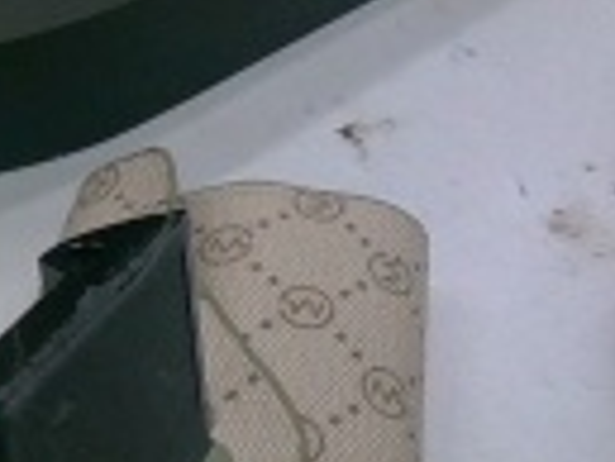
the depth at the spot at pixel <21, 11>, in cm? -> 25.4cm
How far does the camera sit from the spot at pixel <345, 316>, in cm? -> 16.2cm
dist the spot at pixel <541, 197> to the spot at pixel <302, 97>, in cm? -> 5.8cm
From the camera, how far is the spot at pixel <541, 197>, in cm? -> 21.0cm
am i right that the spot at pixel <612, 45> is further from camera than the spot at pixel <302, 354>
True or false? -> true
